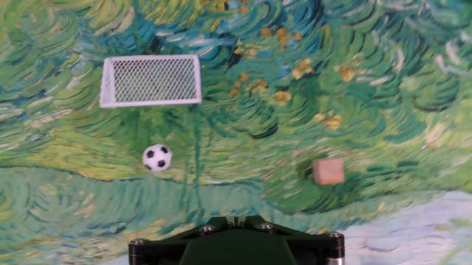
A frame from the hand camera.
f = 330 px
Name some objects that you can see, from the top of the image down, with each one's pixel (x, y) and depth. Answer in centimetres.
1. white toy soccer goal: [139, 80]; 43.5 cm
2. soccer ball: [156, 157]; 41.0 cm
3. wooden cube: [325, 171]; 43.0 cm

